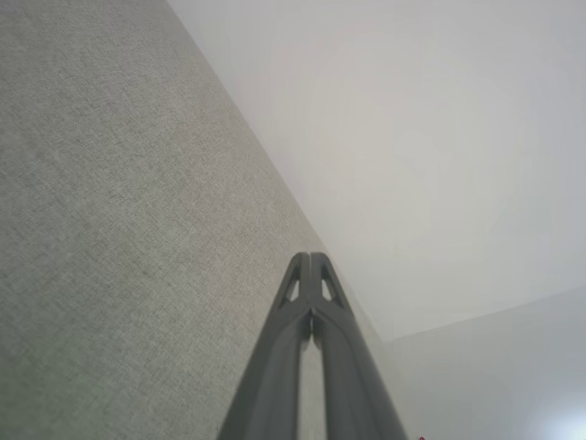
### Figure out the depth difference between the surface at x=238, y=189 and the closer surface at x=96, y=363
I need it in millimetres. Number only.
166

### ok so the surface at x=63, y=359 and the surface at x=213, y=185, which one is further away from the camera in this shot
surface at x=213, y=185

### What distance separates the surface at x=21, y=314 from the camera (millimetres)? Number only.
135

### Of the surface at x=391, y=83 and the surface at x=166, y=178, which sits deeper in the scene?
surface at x=391, y=83

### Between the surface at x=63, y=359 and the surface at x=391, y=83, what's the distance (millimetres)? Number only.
545

